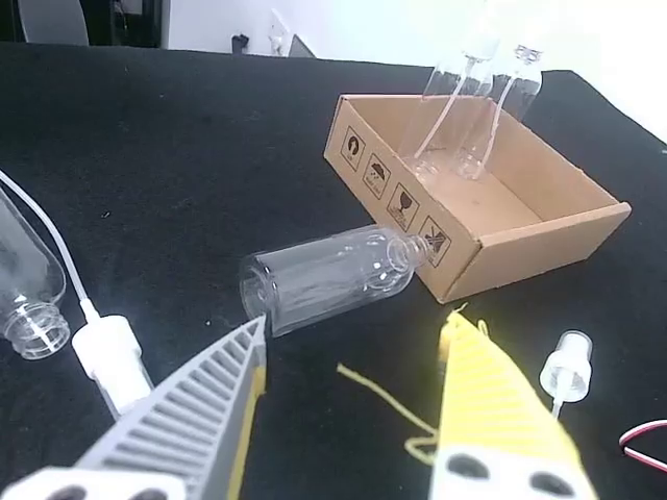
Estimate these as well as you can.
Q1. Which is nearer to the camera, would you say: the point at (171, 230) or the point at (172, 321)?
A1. The point at (172, 321).

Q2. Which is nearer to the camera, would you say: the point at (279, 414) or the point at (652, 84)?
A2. The point at (279, 414).

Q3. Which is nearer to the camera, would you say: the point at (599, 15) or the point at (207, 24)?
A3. The point at (599, 15).

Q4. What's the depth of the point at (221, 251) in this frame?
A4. 301 mm.

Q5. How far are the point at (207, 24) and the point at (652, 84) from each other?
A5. 1348 mm.

